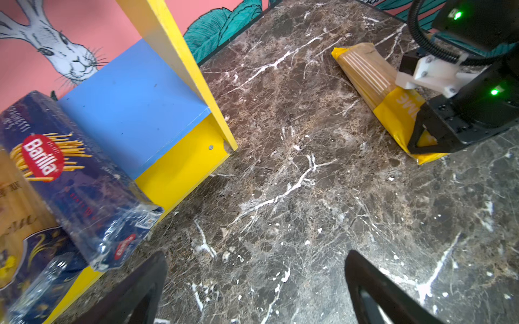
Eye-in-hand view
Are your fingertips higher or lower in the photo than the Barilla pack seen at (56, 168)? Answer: lower
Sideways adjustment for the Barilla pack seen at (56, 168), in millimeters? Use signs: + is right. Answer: -207
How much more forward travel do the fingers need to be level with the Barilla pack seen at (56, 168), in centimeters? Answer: 10.7
